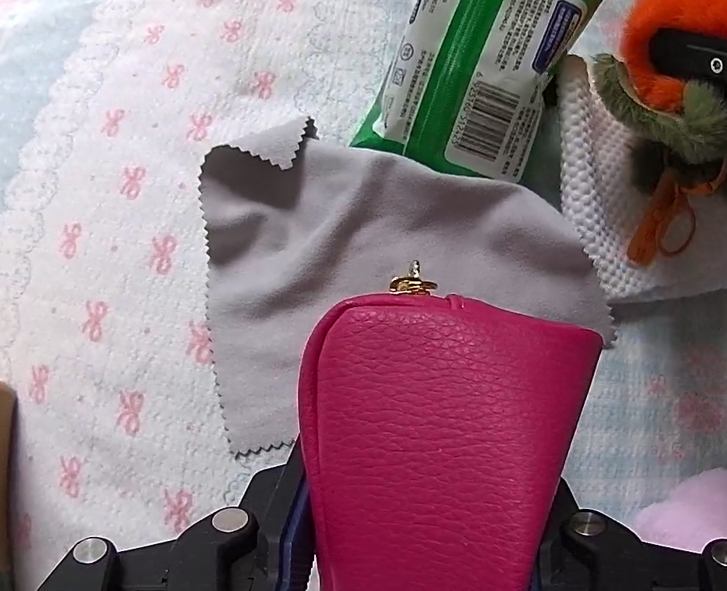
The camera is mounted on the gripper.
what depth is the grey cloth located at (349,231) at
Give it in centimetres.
18.5 centimetres
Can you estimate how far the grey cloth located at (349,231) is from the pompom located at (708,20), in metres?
0.150 metres
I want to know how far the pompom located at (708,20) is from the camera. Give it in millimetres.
101 millimetres
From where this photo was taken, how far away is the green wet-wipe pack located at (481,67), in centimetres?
16.6 centimetres
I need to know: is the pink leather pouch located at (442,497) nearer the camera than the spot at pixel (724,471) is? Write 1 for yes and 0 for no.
1
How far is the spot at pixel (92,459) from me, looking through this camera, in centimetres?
15.2 centimetres
